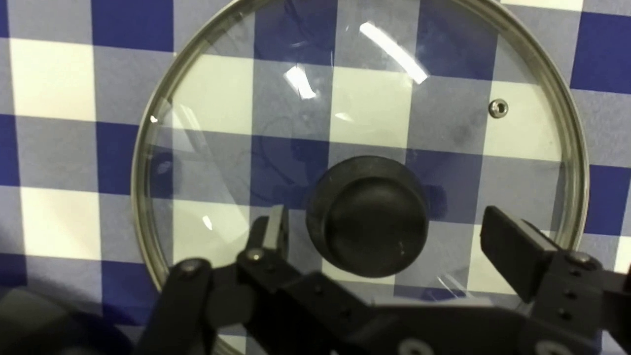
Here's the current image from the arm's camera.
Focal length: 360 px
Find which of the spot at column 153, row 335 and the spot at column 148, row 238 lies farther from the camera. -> the spot at column 148, row 238
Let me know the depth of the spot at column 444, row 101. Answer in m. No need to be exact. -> 0.20 m
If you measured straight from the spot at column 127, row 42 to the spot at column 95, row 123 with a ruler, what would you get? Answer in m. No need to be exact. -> 0.05 m
